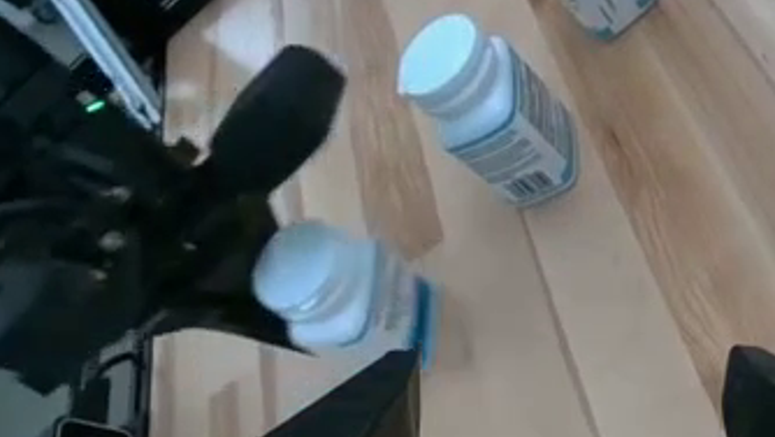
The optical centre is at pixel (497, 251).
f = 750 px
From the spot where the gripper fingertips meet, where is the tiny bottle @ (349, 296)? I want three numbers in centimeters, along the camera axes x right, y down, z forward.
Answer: (-7.2, -0.3, 19.0)
